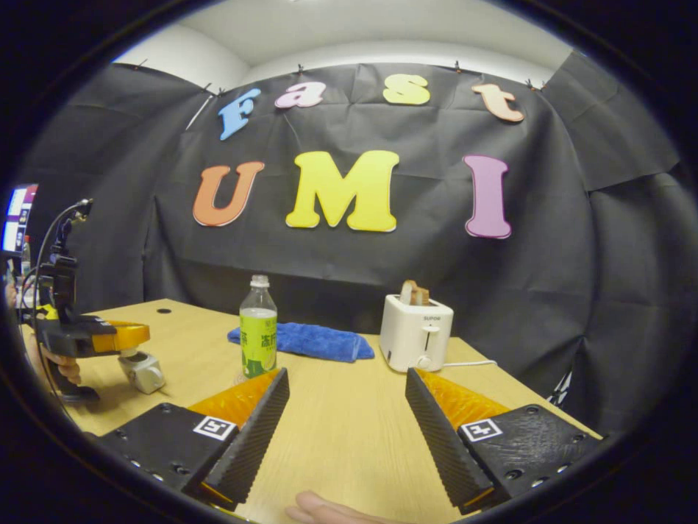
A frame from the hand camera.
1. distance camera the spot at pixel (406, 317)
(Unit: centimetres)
Around 45.5 centimetres.
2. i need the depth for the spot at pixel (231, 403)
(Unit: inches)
It's 3.3 inches away.
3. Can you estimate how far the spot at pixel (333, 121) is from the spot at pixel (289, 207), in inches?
Just about 17.3 inches.
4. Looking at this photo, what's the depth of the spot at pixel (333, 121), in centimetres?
The spot at pixel (333, 121) sits about 80.1 centimetres away.
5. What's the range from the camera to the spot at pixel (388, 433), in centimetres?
Its depth is about 24.1 centimetres.
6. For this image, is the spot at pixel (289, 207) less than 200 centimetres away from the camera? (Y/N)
Y.
